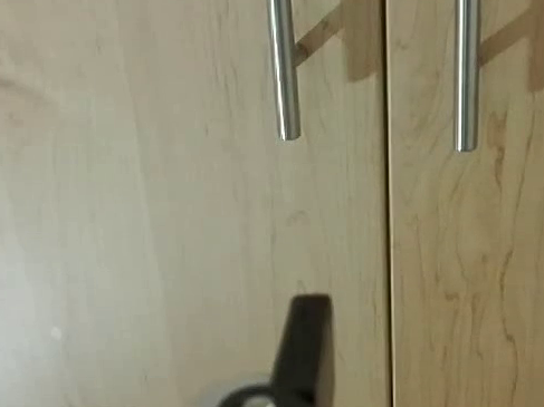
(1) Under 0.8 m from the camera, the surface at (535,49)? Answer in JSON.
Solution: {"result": true}
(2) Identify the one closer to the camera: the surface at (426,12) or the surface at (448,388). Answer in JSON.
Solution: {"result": "surface at (426,12)"}
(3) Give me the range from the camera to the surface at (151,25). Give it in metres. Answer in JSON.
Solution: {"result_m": 0.467}
